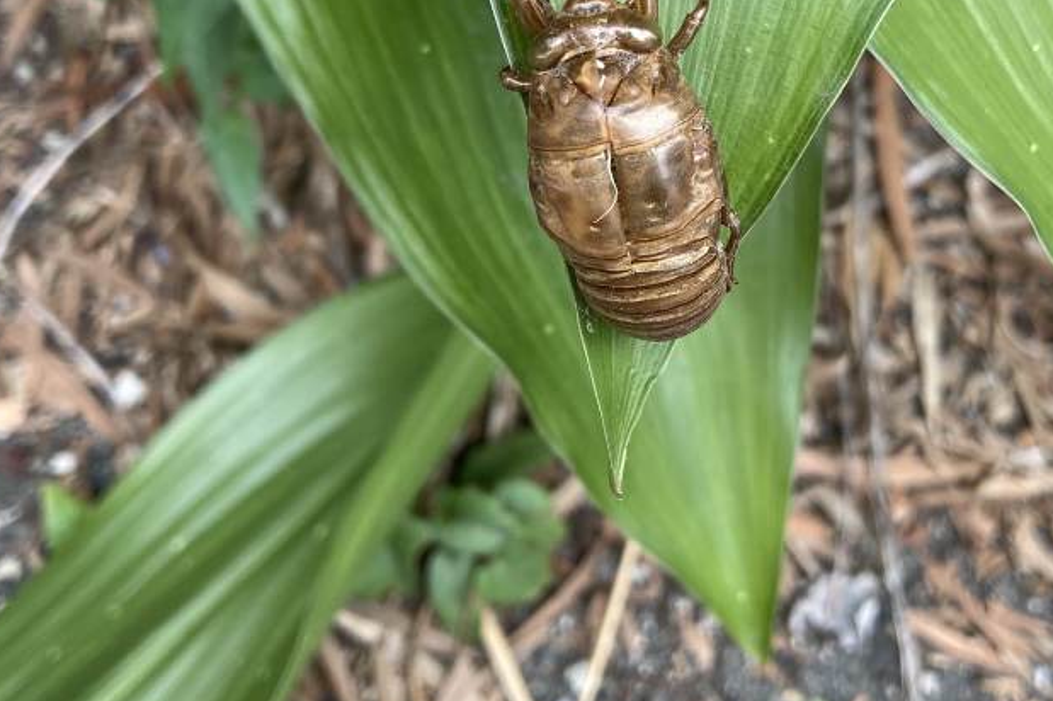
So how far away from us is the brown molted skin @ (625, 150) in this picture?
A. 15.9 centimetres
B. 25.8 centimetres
A

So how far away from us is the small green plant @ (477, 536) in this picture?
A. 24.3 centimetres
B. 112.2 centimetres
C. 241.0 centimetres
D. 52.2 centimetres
A

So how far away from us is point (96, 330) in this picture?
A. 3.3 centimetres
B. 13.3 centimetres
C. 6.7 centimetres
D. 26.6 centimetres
D

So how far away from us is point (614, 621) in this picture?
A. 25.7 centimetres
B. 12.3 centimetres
A

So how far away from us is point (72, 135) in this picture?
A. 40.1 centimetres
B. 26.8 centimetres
B

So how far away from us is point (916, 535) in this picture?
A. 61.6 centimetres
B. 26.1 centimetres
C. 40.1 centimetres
B

